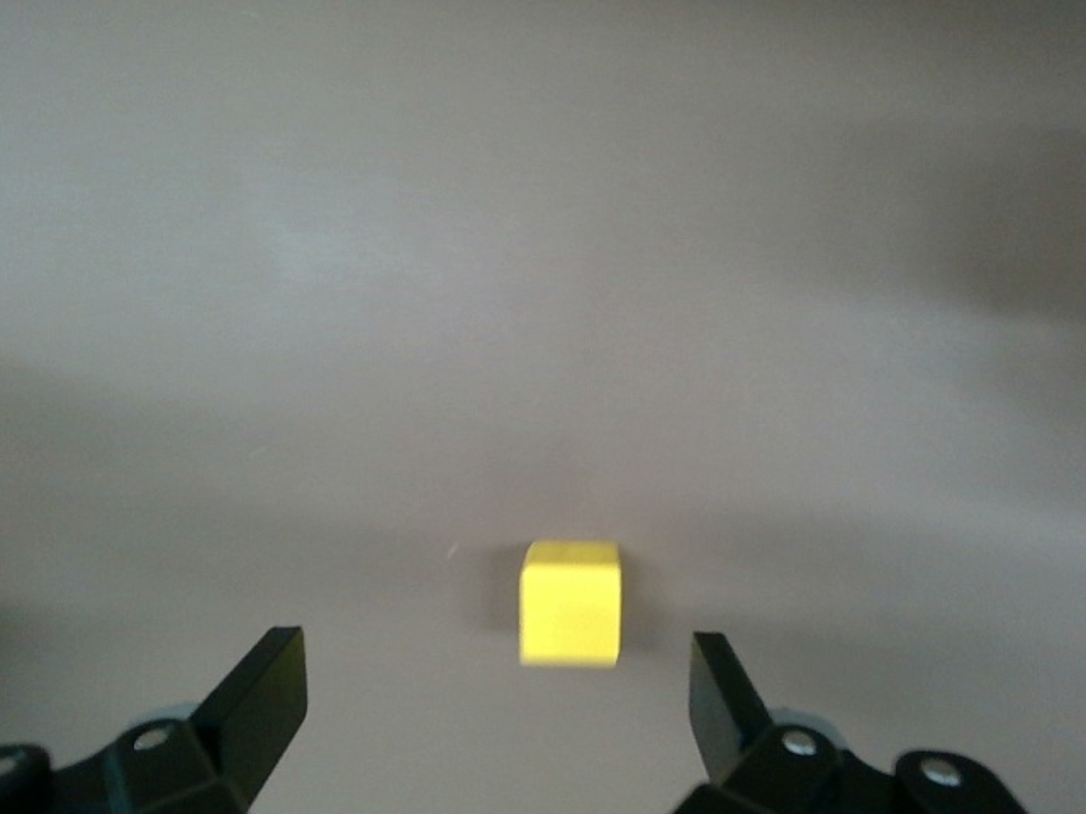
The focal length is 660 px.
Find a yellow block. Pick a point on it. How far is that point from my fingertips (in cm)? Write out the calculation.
Where the fingertips would meet: at (504, 648), depth ≈ 16.4 cm
Yellow block: at (570, 577), depth ≈ 32.6 cm
Ahead = object depth - fingertip depth = 32.6 - 16.4 = 16.2 cm
Right of the fingertips ≈ 2.3 cm
Down from the fingertips ≈ 2.3 cm
Total distance = √(ahead² + right² + down²) = √(16.2² + 2.3² + 2.3²) = 16.5 cm
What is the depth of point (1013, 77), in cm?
34.2
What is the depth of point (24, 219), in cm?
39.5
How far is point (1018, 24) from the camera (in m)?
0.34
